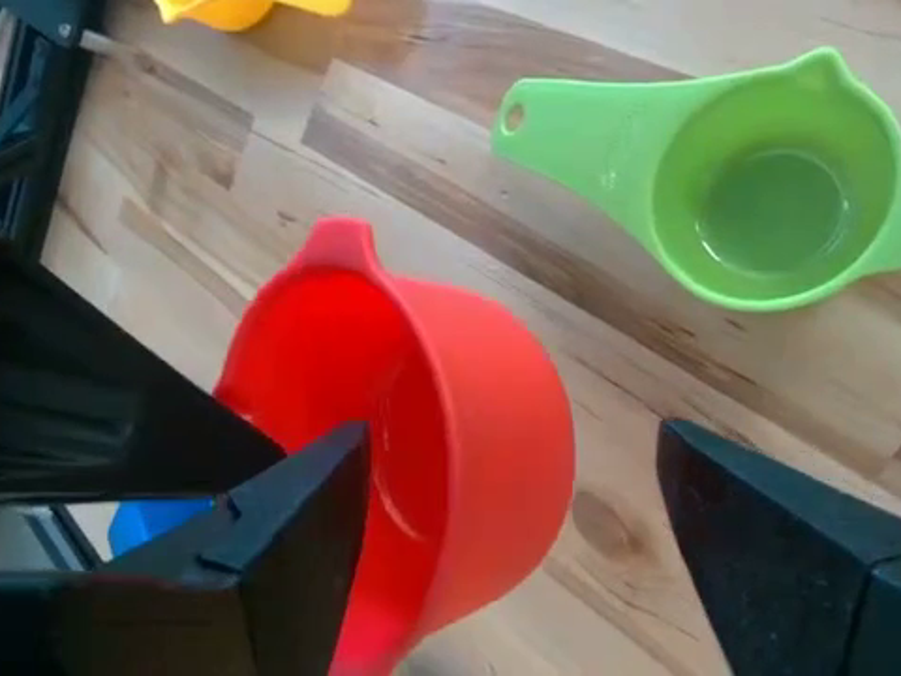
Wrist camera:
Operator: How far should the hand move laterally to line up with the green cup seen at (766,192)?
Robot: Close to 0.085 m right.
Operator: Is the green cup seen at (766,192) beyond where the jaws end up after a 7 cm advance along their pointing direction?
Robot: yep
